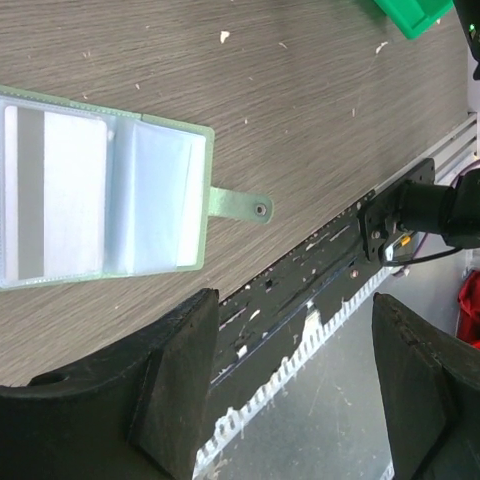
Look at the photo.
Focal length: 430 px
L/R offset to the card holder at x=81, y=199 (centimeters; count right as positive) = -12
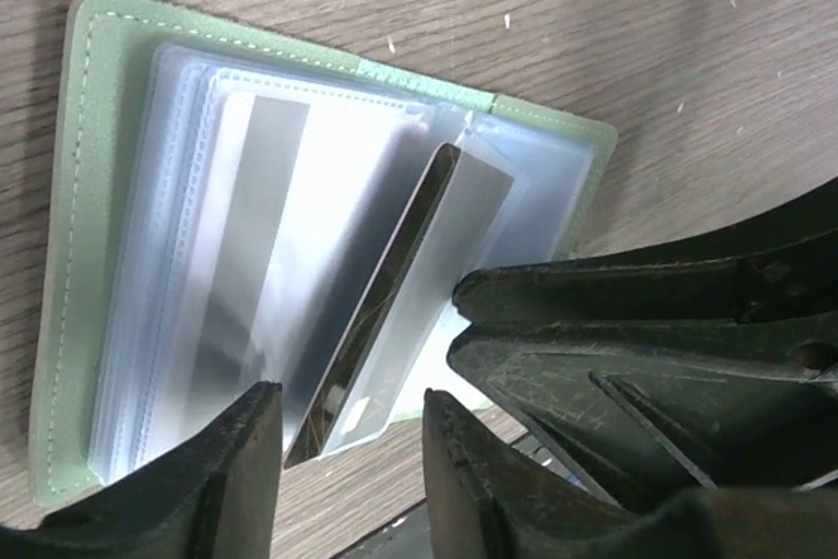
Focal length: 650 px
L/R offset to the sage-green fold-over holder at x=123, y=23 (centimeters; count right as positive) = -4
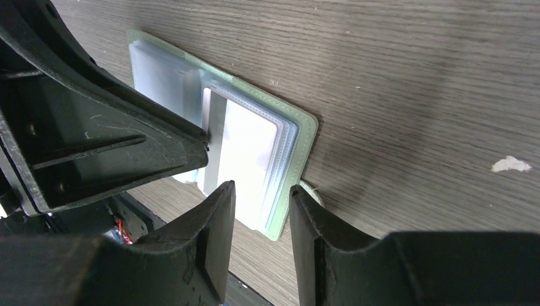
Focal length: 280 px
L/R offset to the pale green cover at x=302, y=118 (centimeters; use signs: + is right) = +2
